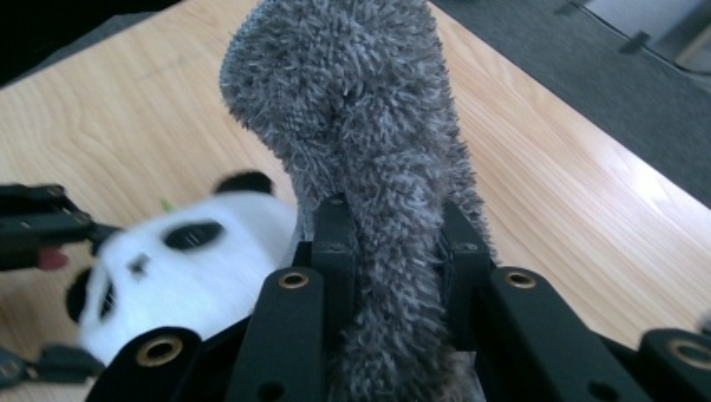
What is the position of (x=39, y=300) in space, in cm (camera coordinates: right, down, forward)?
(-22.5, 7.1, 25.9)

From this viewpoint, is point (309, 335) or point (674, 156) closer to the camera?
point (309, 335)

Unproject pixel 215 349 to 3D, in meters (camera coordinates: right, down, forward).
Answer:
(-0.025, 0.026, 0.065)

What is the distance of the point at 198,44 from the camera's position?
0.360 metres

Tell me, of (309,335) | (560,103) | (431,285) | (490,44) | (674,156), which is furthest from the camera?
(490,44)

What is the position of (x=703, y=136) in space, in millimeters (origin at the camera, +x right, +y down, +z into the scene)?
(1038, -195, 1074)

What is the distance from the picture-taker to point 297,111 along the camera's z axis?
0.096 meters

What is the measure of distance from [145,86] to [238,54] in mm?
299

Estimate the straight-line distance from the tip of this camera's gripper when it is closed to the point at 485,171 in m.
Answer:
0.214

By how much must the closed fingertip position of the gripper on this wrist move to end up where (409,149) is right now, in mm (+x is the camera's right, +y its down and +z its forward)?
(5, -21, -22)

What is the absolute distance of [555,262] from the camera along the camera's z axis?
26.8cm

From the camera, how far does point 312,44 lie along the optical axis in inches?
3.68

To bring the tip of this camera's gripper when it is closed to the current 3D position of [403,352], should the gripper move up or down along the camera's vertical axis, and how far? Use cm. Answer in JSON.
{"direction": "down", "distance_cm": 2.4}

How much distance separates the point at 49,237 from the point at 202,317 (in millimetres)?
111

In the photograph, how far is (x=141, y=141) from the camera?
313 mm

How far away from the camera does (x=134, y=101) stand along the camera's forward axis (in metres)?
0.331

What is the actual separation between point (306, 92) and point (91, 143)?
30.6 cm

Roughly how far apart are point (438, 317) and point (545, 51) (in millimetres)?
1396

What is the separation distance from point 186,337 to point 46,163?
0.341 m

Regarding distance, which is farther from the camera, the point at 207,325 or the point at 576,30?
the point at 576,30

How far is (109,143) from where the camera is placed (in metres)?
0.312

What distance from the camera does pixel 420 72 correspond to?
95mm

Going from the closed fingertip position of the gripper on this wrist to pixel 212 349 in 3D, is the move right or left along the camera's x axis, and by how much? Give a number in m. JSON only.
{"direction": "left", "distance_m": 0.034}

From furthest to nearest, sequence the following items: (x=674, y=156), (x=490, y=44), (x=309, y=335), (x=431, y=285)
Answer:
(x=490, y=44) > (x=674, y=156) > (x=431, y=285) > (x=309, y=335)

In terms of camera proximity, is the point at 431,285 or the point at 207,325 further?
the point at 207,325

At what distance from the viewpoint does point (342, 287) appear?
7.9cm

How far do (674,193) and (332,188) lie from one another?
0.328 metres
